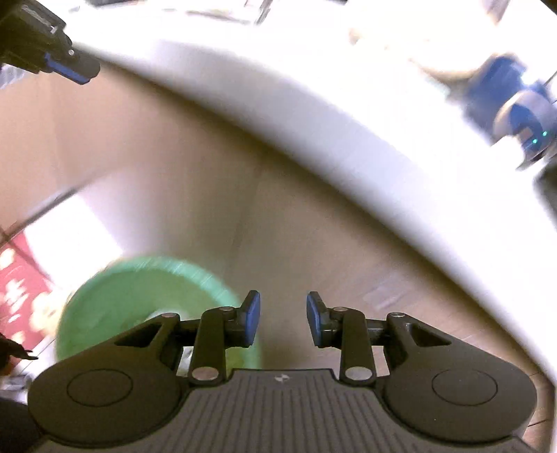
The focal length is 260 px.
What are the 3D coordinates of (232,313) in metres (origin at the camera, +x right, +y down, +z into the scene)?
(-0.019, 0.029, 0.094)

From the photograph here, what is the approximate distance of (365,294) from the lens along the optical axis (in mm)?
197

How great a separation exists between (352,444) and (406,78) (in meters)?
0.626

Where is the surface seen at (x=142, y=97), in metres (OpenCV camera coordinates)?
(-0.169, -0.168, 0.248)

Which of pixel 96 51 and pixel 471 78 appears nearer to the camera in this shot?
pixel 96 51

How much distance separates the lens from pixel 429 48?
0.403 metres

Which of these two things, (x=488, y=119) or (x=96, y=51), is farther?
(x=488, y=119)

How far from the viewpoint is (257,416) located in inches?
1.67

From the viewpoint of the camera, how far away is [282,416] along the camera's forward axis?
43 millimetres

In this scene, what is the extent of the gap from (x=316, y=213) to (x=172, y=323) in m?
0.155

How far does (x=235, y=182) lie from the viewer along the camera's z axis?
23.0cm

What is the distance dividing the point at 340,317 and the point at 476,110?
49.6 cm

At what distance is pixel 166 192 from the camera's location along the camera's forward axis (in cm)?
25.8

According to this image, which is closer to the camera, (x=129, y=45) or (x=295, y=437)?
(x=295, y=437)

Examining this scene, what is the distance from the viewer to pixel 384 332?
0.274ft

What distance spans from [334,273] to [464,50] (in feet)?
1.965

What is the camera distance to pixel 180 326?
8.2 cm

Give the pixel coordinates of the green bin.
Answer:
(139, 296)
